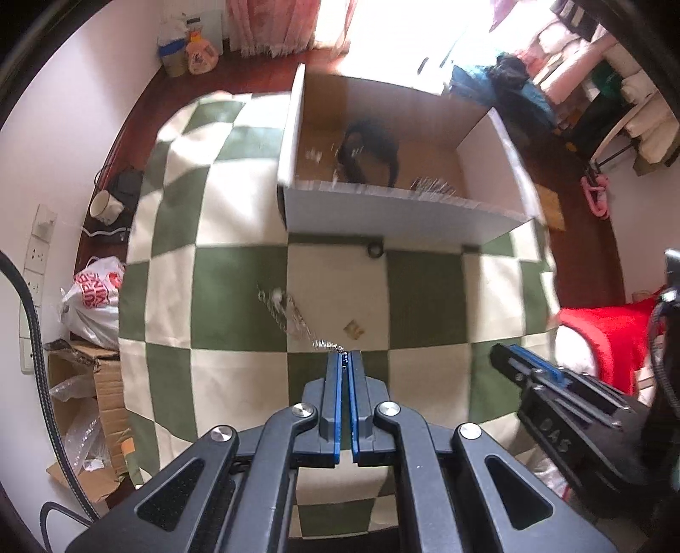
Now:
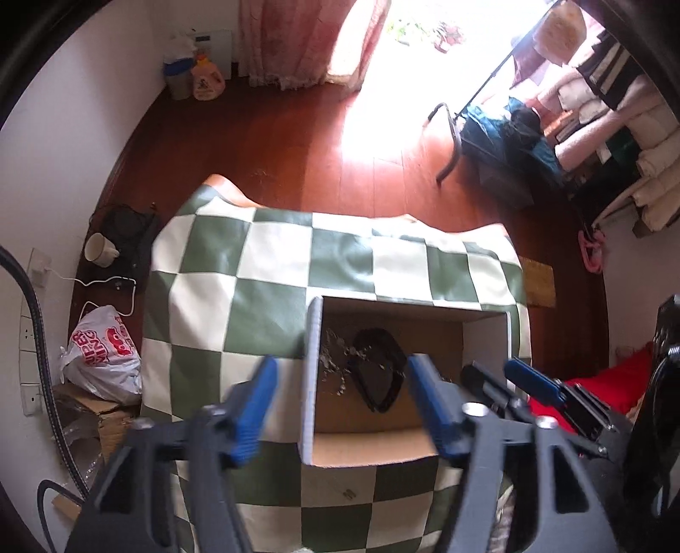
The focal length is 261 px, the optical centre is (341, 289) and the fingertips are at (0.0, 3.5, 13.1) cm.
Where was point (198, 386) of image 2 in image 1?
[181, 207]
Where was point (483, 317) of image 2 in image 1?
[472, 126]
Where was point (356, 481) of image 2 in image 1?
[361, 302]
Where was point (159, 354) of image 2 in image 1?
[149, 203]
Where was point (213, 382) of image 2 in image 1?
[197, 189]
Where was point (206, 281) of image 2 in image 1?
[205, 130]
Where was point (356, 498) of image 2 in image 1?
[364, 338]
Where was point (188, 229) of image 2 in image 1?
[192, 111]
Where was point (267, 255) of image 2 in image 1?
[262, 115]
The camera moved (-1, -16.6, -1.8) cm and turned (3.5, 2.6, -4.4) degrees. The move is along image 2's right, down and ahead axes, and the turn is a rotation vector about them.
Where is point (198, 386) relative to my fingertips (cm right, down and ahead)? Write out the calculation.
In image 1: (181, 207)
Lens distortion: too large to triangulate
Estimated depth: about 21.0 cm
Right of the camera: about -13.7 cm
Down from the camera: about 9.2 cm
From the fingertips = (right, down, depth) - fingertips = (-13.7, 9.2, 21.0) - (0.0, 3.5, 13.1) = (-13.7, 5.7, 7.9) cm
Would the fingertips close on that exact spot? no
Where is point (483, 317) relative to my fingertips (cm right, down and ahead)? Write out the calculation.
In image 1: (472, 126)
Lens distortion: too large to triangulate
Estimated depth: about 23.1 cm
Right of the camera: about 14.1 cm
Down from the camera: about 2.8 cm
From the fingertips = (right, down, depth) - fingertips = (14.1, 2.8, 23.1) - (0.0, 3.5, 13.1) = (14.1, -0.7, 10.0) cm
Would the fingertips close on that exact spot? no
